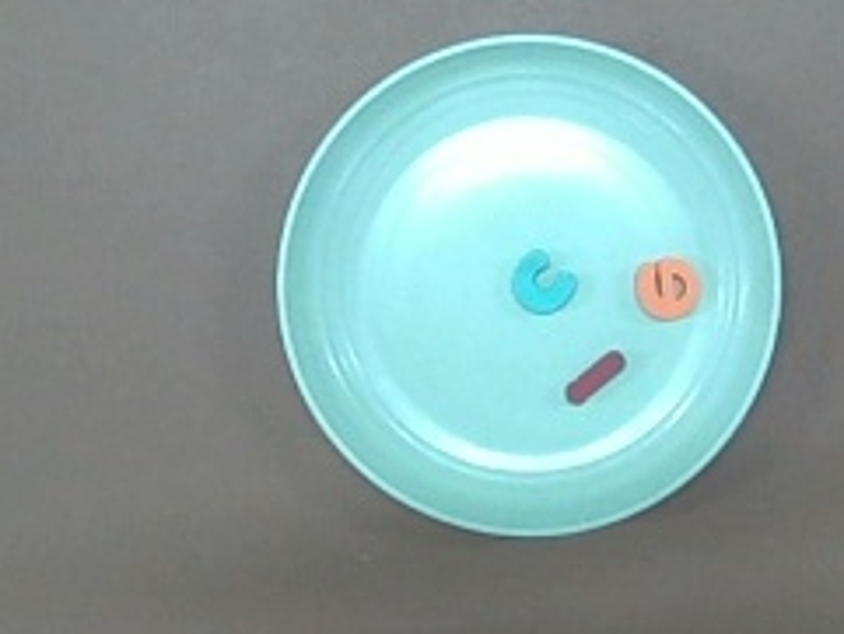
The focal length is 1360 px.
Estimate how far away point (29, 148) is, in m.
0.55
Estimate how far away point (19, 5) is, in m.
0.55
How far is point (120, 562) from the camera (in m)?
0.57
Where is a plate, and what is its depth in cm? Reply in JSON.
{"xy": [530, 267], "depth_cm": 54.8}
